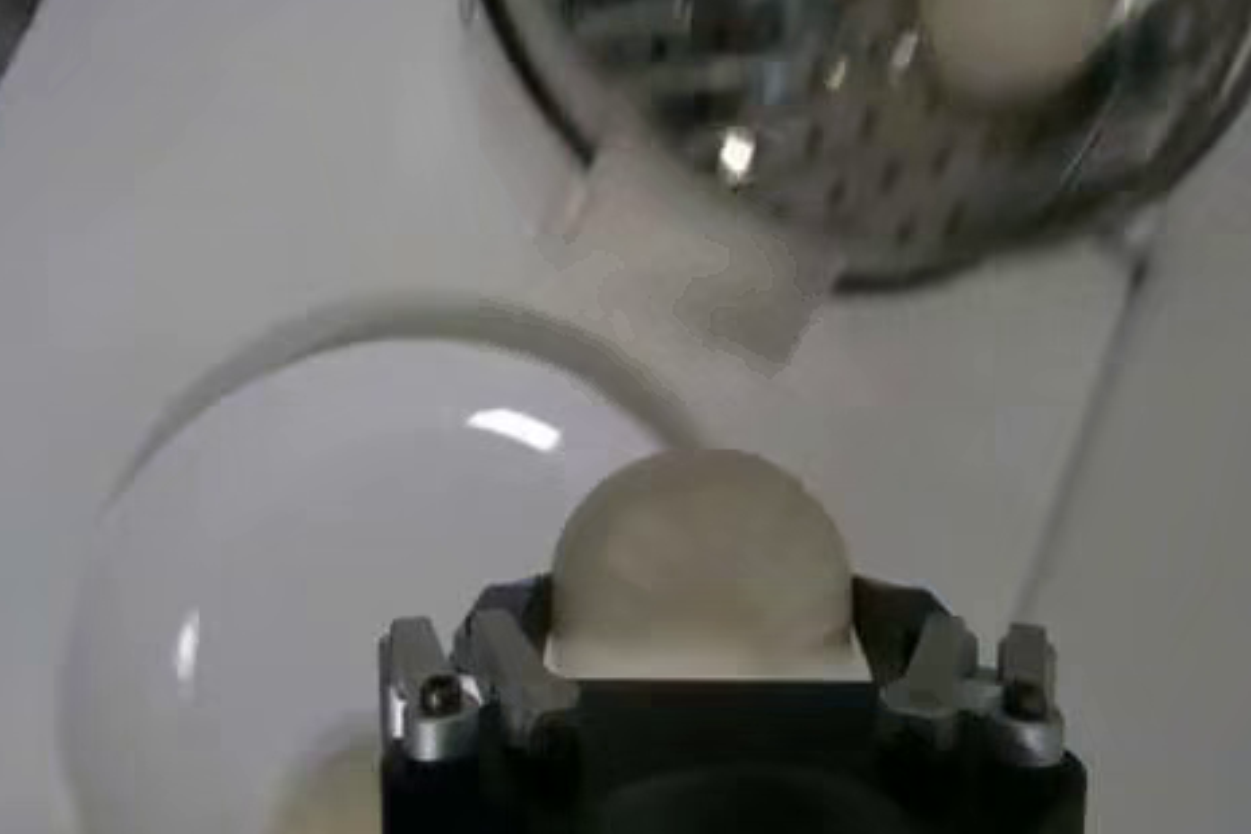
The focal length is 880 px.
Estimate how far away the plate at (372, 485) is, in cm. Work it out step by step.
Real size ≈ 27.9 cm
Edge pixels: (78, 802), (501, 351)
Size in the image = √((501 − 78)² + (802 − 351)²) = 618 px
Distance = focal length × real size ÷ size in the image = 880 × 27.9 ÷ 618 = 39.7 cm
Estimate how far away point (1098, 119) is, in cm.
32.3
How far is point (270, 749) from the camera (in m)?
0.419
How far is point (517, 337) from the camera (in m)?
0.449
